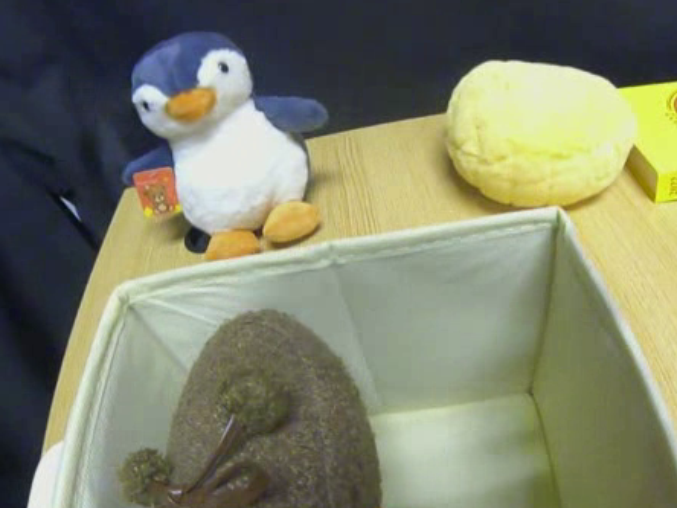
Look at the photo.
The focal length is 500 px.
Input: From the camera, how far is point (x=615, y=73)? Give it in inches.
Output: Looks like 23.0 inches.
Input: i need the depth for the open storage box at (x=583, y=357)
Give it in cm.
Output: It's roughly 17.7 centimeters from the lens.
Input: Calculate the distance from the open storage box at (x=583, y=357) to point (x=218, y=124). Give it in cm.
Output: My estimate is 34.3 centimeters.
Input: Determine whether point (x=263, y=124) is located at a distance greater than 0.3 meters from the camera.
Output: yep
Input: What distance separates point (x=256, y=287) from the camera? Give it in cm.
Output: Roughly 21.2 centimeters from the viewpoint.
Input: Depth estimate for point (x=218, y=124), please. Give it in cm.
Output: I'd estimate 39.9 centimeters.
